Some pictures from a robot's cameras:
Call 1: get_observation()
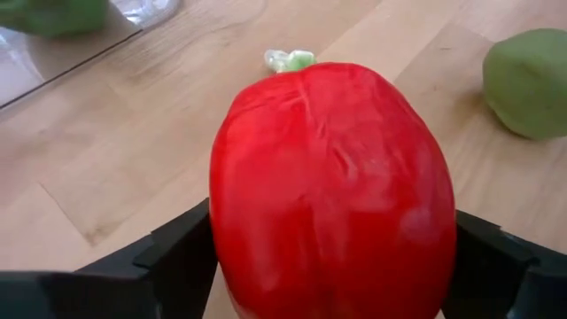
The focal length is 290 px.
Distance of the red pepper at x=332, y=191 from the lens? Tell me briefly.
Estimated at 6.6 centimetres.

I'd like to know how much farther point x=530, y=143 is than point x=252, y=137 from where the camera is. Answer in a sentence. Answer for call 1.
Point x=530, y=143 is 8.3 centimetres farther back.

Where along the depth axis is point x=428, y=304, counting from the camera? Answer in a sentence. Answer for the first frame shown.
It's roughly 6.8 centimetres from the lens.

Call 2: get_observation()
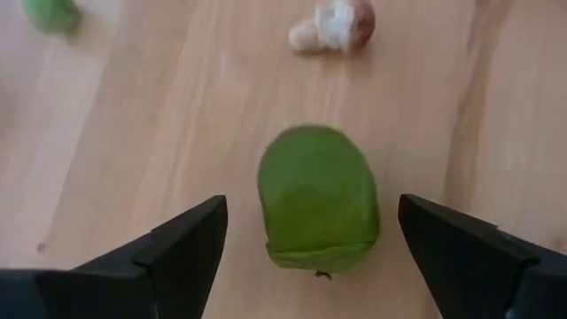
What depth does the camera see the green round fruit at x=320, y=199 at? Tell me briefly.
9.0 centimetres from the camera.

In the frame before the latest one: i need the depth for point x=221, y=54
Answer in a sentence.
Point x=221, y=54 sits about 17.9 centimetres away.

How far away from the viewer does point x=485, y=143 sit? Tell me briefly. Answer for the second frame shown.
11.6 centimetres.

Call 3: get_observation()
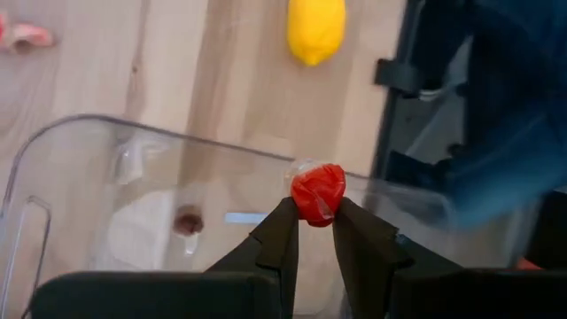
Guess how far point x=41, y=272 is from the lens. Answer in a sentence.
I'd estimate 21.8 centimetres.

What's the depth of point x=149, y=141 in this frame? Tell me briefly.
Somewhere near 23.0 centimetres.

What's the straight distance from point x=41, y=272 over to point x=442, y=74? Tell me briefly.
Just about 41.5 centimetres.

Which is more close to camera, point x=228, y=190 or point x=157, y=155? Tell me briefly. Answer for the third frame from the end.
Point x=228, y=190, I think.

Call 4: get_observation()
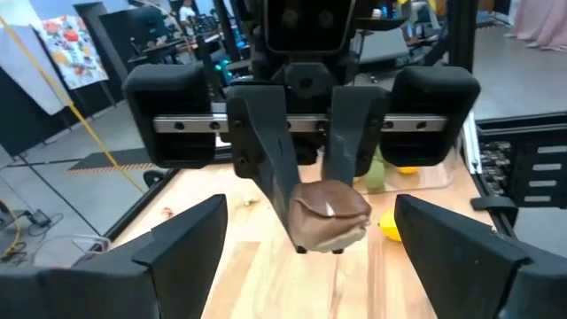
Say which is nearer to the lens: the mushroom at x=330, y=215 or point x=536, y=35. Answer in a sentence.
The mushroom at x=330, y=215 is nearer the lens.

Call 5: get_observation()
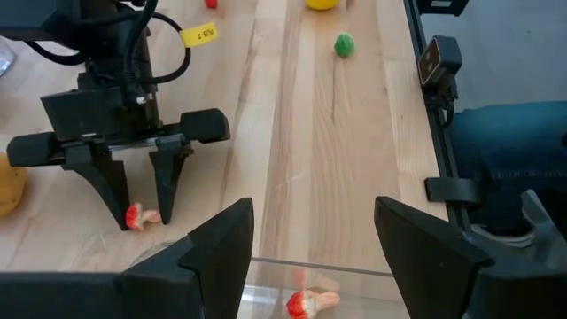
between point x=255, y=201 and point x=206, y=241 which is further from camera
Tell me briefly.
Point x=255, y=201, I'd say.

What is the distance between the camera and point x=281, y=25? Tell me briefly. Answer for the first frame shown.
About 19.3 centimetres from the camera.

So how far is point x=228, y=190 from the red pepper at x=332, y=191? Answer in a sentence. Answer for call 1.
I'd say 2.5 centimetres.

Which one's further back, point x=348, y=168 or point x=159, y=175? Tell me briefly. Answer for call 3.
Farther: point x=348, y=168

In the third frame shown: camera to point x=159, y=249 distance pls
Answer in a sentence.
Its depth is about 24.3 centimetres.

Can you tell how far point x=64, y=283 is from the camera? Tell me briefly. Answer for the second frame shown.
Maybe 4.0 centimetres.

